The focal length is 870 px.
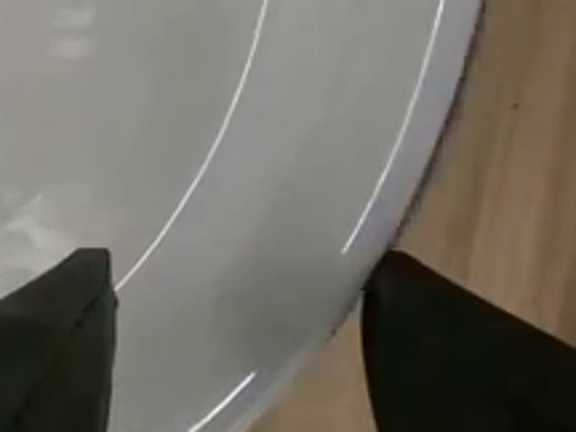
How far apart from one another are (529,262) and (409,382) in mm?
97

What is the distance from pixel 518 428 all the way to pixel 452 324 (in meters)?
0.02

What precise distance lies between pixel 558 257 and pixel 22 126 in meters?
0.10

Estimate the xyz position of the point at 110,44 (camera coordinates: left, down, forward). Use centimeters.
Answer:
(2.9, -2.8, 13.6)

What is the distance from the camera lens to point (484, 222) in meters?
0.18

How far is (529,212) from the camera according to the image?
176 mm

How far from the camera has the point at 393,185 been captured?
108 millimetres

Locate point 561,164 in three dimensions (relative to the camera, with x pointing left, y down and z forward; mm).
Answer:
(-50, -10, 172)

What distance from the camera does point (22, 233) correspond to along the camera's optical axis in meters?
0.14

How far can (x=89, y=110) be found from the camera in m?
0.14

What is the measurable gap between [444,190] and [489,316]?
86 millimetres

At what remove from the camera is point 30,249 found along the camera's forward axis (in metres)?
0.14

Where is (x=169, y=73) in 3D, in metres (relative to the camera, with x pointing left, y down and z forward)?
(0.019, -0.023, 0.135)

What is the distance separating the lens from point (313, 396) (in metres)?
0.19

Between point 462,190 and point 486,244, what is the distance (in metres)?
0.01

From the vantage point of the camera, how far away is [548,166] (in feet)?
0.56

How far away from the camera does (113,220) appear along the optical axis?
14.0cm
